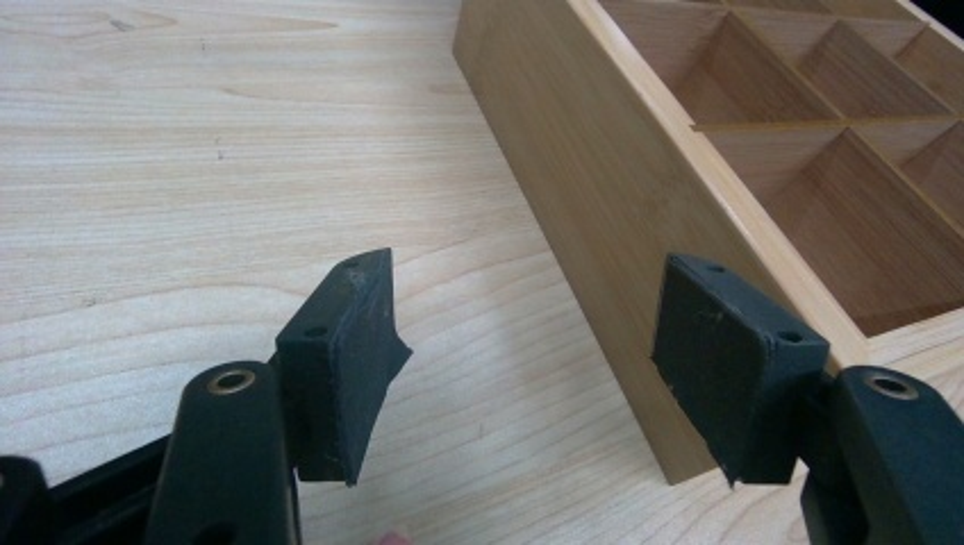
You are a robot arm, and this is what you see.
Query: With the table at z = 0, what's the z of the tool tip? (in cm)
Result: The drop is 5.4 cm.
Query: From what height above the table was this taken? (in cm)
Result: It's 14.6 cm up.
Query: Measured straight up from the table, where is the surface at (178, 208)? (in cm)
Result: It's 0.0 cm up.
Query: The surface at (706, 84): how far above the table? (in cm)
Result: It's 4.5 cm up.
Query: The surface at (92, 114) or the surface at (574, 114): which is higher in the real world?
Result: The surface at (574, 114) is higher.
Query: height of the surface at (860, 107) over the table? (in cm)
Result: It's 5.1 cm up.
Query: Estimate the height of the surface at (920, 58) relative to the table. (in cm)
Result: It's 5.8 cm up.
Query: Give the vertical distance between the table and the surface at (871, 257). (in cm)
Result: Its height is 4.9 cm.
